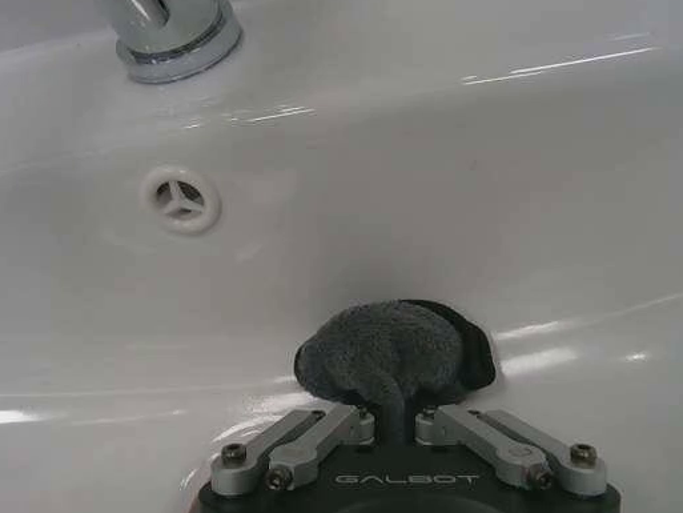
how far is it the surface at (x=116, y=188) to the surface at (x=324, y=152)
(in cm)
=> 8.1 cm
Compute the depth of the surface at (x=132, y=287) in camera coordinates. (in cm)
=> 22.3 cm
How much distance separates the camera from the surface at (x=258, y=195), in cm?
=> 19.6 cm
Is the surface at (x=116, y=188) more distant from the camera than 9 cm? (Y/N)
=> Y
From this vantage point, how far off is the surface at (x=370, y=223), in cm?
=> 19.8 cm
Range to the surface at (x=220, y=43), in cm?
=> 19.7 cm
